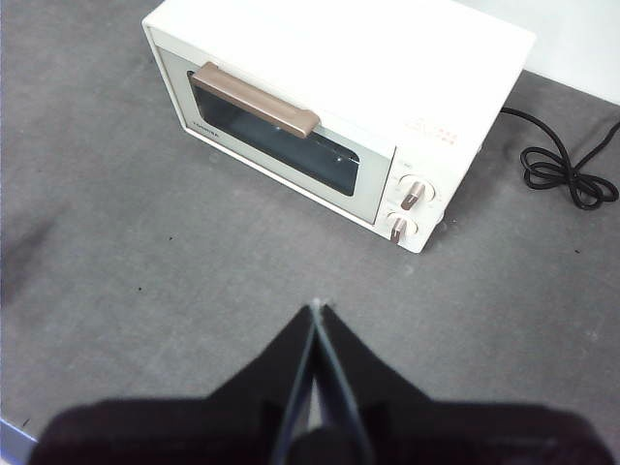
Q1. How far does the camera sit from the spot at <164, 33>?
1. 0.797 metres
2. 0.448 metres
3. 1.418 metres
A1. 2

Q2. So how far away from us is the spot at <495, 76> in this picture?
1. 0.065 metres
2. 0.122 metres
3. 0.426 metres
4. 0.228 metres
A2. 3

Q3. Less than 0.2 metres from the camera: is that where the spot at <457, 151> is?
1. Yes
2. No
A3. 2

